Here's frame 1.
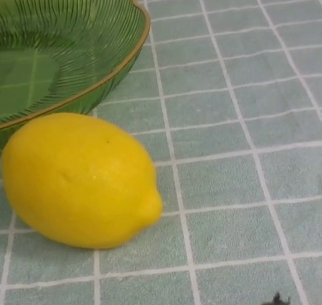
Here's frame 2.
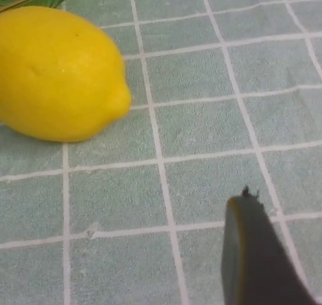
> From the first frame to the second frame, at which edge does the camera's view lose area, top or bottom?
top
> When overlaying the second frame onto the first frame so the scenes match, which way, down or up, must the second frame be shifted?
down
